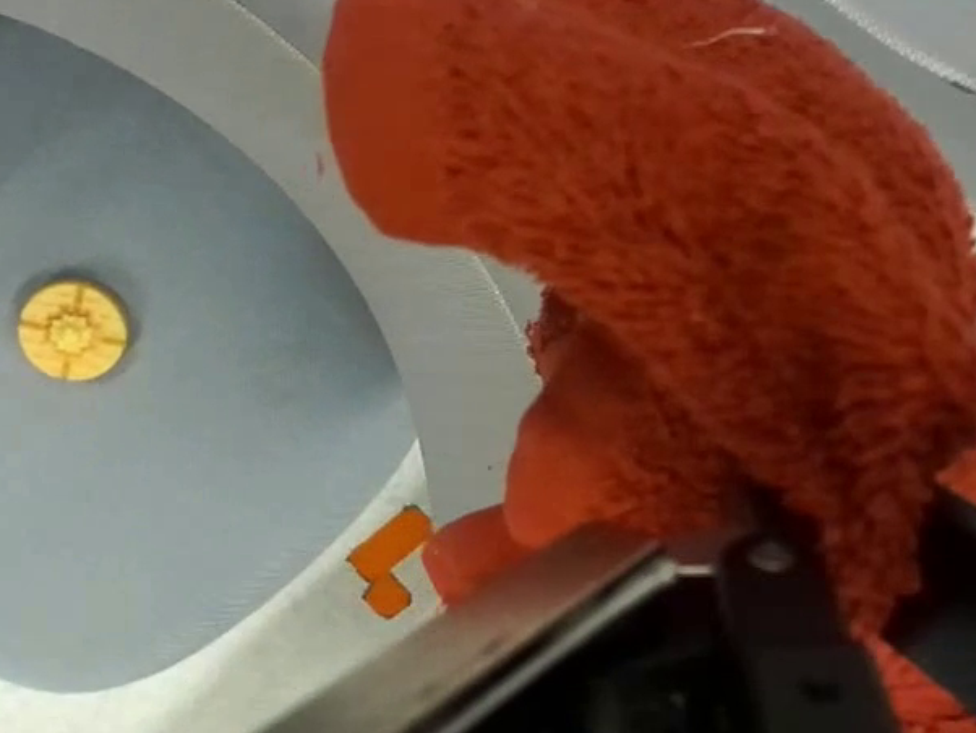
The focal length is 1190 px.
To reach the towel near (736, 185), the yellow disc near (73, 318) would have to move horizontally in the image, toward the right.
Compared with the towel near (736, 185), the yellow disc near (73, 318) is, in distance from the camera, farther.
